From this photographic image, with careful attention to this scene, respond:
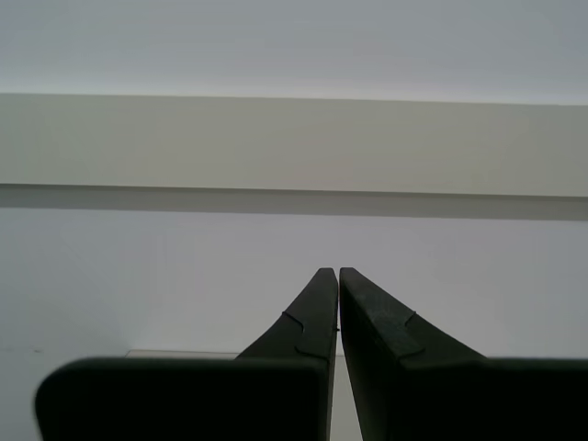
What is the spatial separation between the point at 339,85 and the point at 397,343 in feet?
1.34

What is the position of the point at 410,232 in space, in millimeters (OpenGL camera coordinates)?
(156, -13, -520)

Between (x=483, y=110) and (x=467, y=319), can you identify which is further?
(x=467, y=319)

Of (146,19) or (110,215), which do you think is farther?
(110,215)

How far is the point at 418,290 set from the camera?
552 millimetres

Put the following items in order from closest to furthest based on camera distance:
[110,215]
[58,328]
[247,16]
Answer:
[247,16] < [110,215] < [58,328]

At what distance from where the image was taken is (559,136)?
1.402ft

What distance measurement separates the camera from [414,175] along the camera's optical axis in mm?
443

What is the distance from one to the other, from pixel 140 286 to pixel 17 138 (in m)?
0.25

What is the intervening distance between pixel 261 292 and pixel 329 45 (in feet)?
1.16

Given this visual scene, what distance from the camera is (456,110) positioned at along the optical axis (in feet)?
1.36

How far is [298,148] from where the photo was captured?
0.43 meters

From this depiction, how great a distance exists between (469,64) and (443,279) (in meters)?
0.30

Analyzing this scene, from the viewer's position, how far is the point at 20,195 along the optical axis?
18.95 inches

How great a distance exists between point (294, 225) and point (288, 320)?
44.1cm

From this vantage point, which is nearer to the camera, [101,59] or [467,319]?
[101,59]

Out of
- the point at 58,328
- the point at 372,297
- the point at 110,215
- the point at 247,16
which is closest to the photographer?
the point at 372,297

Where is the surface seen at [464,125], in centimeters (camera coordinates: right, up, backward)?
(19.1, 11.5, -42.1)

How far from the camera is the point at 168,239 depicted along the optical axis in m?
0.52

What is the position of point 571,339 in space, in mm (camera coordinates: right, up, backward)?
(441, -189, -588)

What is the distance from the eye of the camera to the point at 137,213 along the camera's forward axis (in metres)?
0.50

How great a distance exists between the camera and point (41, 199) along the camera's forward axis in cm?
48.5

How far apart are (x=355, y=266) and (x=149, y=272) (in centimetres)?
30.5
